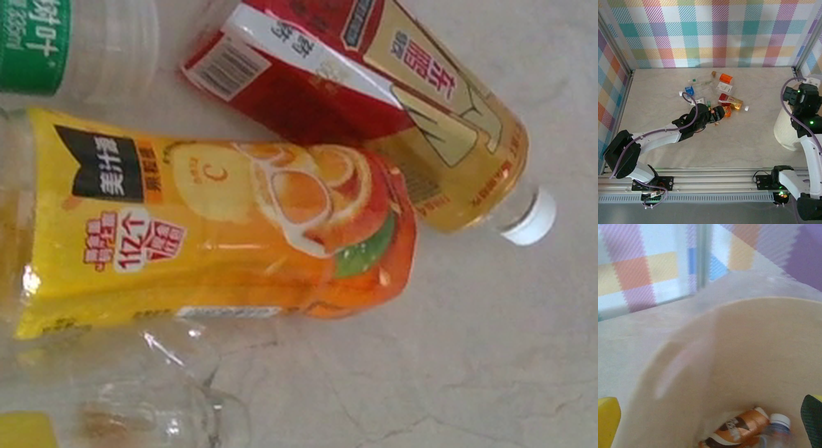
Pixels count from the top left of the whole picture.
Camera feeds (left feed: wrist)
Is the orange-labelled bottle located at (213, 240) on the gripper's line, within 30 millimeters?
no
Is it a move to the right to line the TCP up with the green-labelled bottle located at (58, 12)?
no
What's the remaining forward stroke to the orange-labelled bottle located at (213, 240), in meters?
Looks like 0.089 meters.
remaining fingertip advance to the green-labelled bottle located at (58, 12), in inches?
4.7 inches or so.
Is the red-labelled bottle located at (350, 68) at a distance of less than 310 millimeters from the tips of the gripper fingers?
yes
